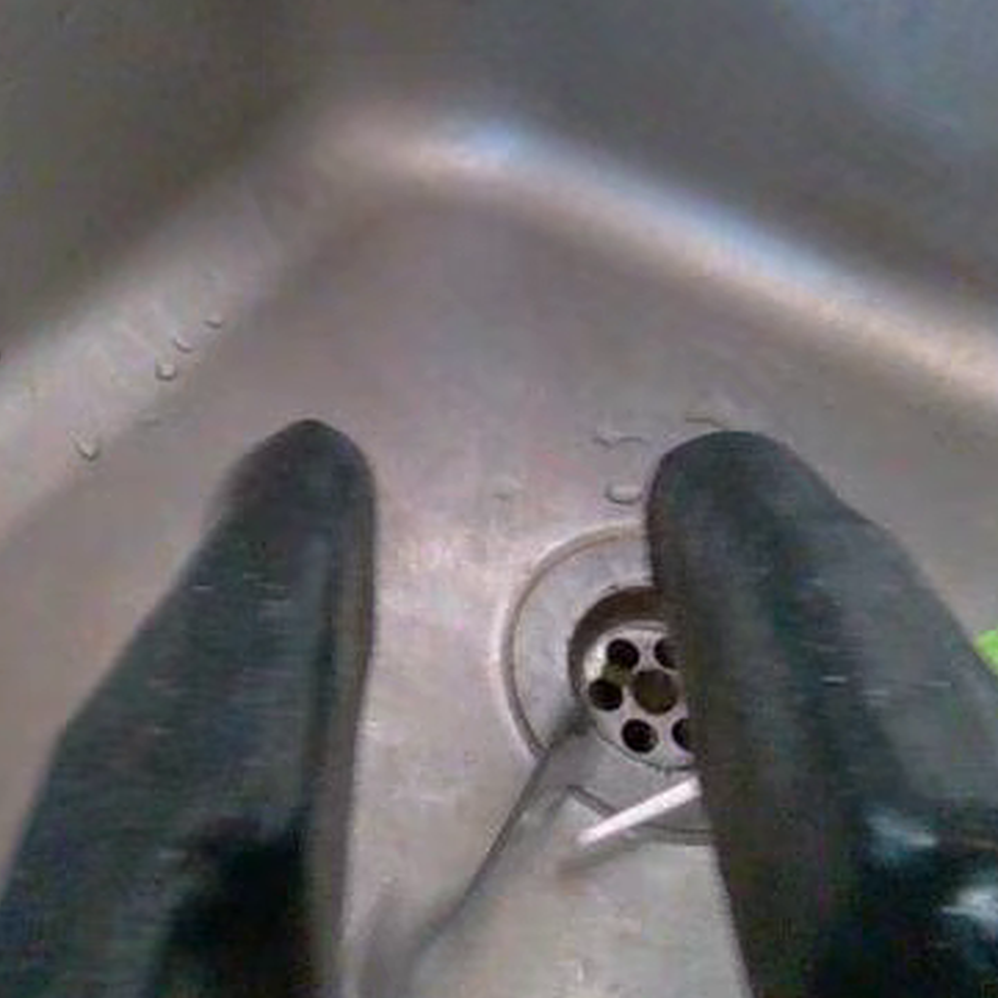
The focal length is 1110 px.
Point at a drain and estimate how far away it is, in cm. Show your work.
Location: (590, 642)
Opposite edges: (556, 550), (632, 799)
Apparent size = √((632 − 556)² + (799 − 550)²) = 260 px
Real size ≈ 6.7 cm
Distance from the camera = focal length × real size ÷ apparent size = 1110 × 6.7 ÷ 260 = 28.6 cm
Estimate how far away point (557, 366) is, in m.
0.339
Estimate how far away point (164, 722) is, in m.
0.061
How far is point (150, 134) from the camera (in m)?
0.313
